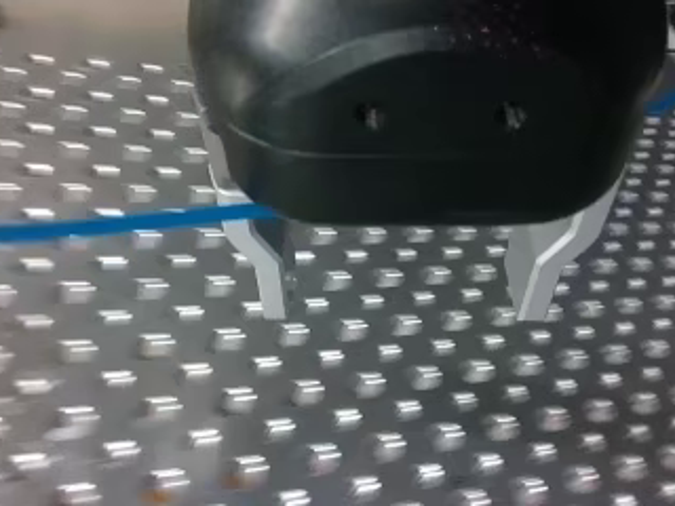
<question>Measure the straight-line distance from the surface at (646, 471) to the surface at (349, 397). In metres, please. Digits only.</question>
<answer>0.099</answer>
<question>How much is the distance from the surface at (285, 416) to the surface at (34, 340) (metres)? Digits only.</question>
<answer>0.069</answer>
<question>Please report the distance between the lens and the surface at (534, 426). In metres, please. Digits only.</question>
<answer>0.198</answer>
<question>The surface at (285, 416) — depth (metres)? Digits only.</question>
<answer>0.177</answer>
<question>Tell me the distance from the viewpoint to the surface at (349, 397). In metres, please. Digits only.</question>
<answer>0.186</answer>
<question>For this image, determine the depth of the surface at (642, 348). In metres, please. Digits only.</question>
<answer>0.236</answer>
